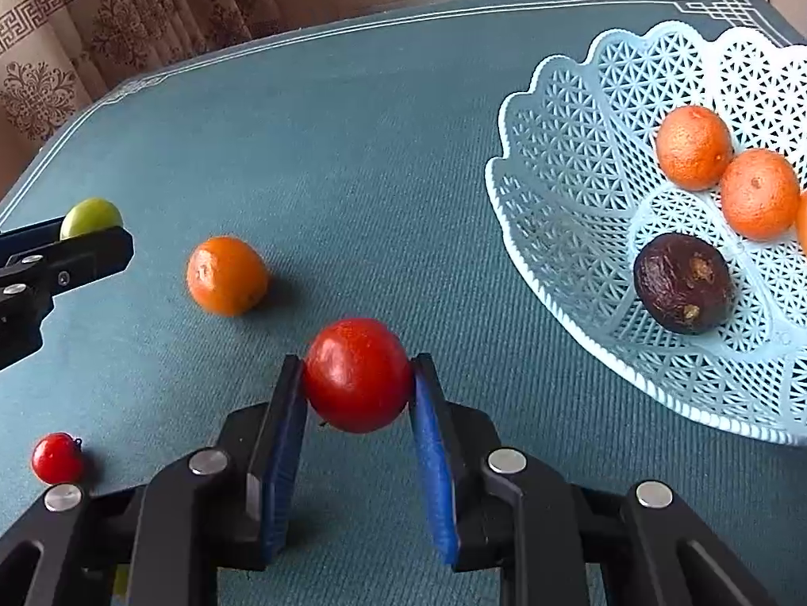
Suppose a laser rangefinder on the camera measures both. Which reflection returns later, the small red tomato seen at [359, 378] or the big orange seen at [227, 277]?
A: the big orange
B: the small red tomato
A: the big orange
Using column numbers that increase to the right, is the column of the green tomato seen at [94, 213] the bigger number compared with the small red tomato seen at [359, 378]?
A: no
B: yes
A: no
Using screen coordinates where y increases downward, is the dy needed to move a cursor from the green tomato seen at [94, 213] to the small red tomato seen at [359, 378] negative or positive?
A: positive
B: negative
A: positive
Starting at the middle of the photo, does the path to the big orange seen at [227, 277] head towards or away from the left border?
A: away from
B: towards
B: towards
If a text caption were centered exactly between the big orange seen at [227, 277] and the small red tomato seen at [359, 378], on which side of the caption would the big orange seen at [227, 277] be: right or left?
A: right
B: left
B: left
